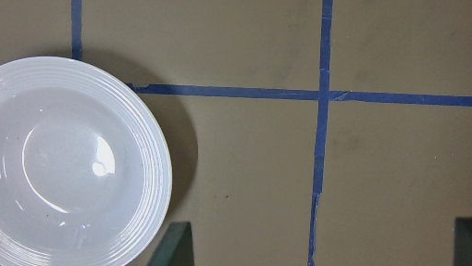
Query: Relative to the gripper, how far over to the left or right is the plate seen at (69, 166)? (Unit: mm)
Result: left by 234 mm
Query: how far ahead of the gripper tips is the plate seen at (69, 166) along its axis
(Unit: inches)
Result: 10.5 in
